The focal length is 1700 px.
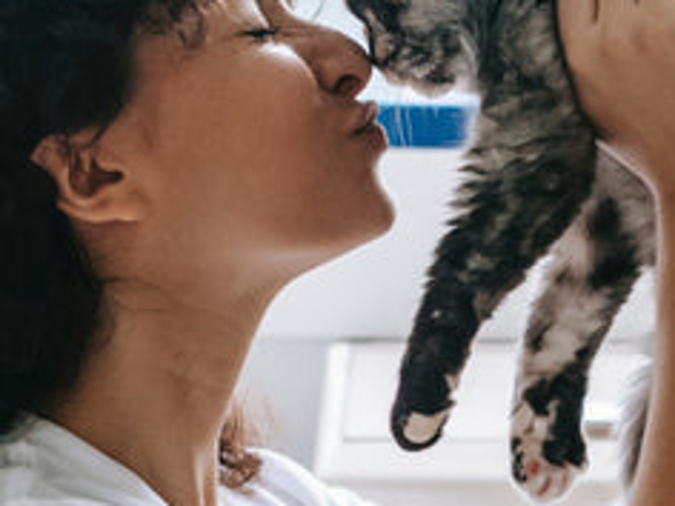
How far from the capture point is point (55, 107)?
1.09 metres

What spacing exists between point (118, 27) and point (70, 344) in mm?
215

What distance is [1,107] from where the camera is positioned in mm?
1094

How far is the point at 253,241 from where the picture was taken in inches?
43.7

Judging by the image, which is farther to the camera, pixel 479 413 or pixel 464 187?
pixel 479 413

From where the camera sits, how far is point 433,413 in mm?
1122

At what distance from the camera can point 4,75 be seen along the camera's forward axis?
110 cm

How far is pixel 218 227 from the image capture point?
1.11 metres

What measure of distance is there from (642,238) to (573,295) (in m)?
0.07

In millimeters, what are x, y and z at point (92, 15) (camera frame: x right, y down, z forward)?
(-151, -147, 1095)

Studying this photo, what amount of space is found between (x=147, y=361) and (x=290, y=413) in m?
1.02

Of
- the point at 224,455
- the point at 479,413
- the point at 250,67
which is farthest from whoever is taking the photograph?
the point at 479,413

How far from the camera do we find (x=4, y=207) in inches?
44.2

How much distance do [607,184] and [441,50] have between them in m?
0.16

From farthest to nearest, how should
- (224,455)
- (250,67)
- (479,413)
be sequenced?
(479,413), (224,455), (250,67)

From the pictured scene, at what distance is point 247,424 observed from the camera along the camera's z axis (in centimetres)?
142

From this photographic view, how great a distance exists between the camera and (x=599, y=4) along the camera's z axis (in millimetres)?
1129

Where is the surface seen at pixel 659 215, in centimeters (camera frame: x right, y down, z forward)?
(21, -2, 110)

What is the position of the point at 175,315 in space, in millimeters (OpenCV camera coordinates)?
(-108, 43, 1165)

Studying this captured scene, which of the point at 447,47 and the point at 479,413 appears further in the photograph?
the point at 479,413

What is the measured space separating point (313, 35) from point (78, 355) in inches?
10.6

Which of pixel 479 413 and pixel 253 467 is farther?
pixel 479 413

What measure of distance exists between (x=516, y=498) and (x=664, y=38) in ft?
2.47
